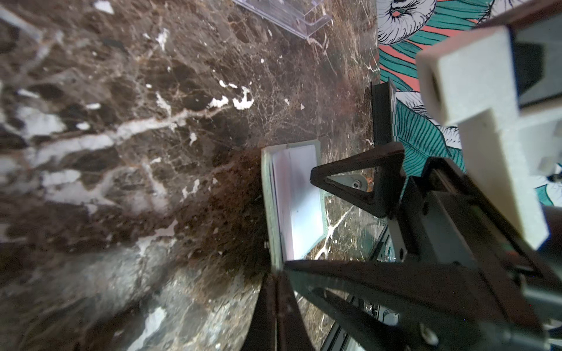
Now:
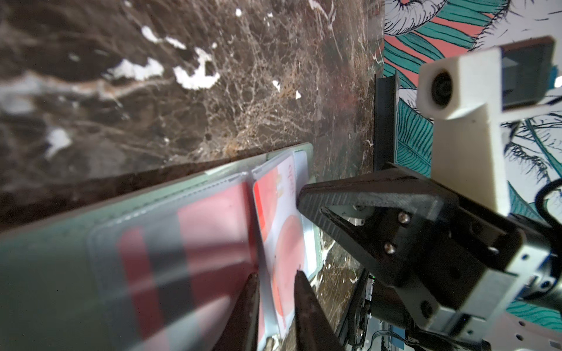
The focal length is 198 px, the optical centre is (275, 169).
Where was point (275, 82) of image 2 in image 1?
[286, 99]
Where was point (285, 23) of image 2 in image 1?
[291, 59]
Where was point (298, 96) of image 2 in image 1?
[302, 108]
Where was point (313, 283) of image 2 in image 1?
[322, 251]
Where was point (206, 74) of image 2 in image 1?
[247, 100]
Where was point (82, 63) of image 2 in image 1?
[199, 102]
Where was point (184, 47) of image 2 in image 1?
[236, 87]
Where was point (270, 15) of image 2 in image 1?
[281, 57]
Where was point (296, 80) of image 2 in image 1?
[300, 97]
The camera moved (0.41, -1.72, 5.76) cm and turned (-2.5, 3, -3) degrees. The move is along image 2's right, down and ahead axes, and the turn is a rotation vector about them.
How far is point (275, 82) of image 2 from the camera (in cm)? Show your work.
In image 1: (286, 99)
Lens distortion: small
Without the rotation = (286, 99) rotated by (2.5, -3, 3) degrees = (280, 90)
Parallax in y = 90 - 82 = 8 px, too small to triangulate
Depth by eye ≈ 12.5 cm
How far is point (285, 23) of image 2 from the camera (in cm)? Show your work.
In image 1: (291, 59)
Lens distortion: small, but non-square pixels can throw off triangulation
Depth by eye ≈ 13.2 cm
